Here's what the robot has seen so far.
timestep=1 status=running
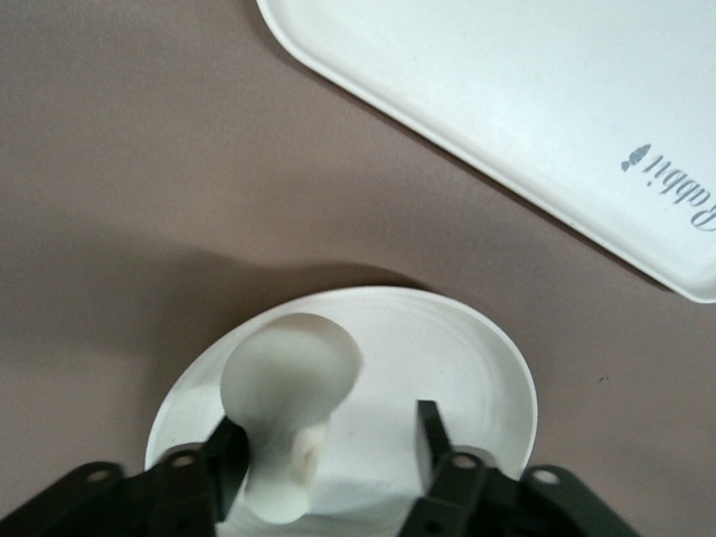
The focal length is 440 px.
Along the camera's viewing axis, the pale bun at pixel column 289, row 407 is 13.1 cm out.
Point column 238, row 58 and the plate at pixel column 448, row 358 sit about 16.5 cm from each other.
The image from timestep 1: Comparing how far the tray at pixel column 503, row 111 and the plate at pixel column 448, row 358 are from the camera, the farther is the plate.
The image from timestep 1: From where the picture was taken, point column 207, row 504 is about 8.9 cm away.
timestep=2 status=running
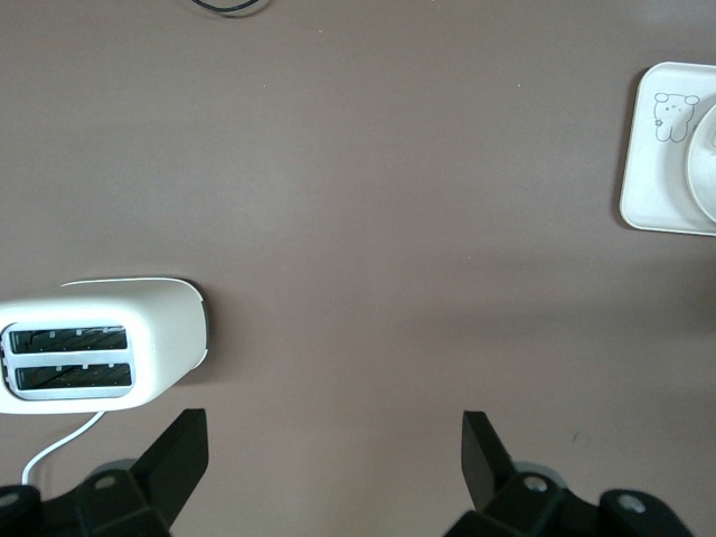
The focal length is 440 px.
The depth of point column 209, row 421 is 63.7 cm.
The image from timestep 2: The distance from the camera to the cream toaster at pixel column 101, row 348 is 48.0 cm.
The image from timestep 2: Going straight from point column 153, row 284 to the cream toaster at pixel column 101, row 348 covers 11.4 cm.
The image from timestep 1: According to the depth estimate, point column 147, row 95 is 15.8 cm from the camera.
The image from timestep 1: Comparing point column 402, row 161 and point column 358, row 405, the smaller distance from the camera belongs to point column 402, row 161.
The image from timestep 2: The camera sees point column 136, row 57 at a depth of 57.8 cm.
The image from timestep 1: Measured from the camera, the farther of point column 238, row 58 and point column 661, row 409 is point column 661, row 409.
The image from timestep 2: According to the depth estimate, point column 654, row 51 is 57.6 cm from the camera.
